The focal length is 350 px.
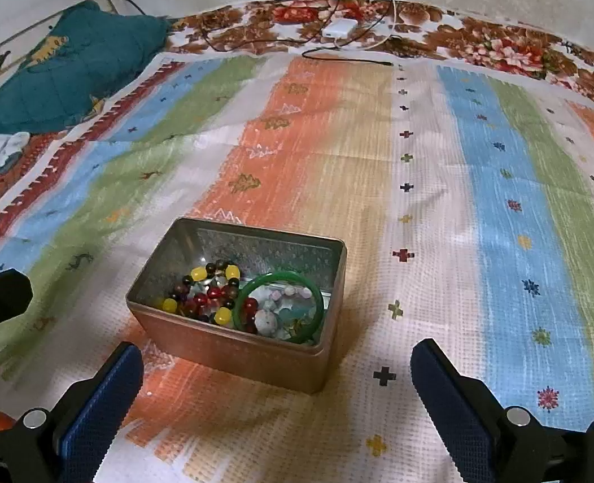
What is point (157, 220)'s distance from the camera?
0.373m

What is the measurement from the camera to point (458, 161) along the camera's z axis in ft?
1.349

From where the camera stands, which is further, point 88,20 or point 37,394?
point 88,20

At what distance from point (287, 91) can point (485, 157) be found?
1.167ft

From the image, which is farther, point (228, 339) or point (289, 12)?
point (289, 12)

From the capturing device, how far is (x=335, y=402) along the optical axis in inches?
8.81

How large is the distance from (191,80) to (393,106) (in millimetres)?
438

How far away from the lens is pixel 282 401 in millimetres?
231

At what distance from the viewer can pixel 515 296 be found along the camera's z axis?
276 mm

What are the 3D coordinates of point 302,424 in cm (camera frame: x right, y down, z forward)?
(0.5, 12.5, 21.5)

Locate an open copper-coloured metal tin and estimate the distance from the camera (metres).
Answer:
(227, 356), 0.225 metres

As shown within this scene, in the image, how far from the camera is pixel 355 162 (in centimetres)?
42.6

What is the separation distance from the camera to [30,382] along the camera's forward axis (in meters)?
0.220

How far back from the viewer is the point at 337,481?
6.88 inches

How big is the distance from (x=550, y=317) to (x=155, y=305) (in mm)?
350

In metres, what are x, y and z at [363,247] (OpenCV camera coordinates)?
(0.064, 0.006, 0.331)

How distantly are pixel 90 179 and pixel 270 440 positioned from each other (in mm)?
446

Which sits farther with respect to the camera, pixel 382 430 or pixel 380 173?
pixel 380 173

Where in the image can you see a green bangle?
(281, 282)
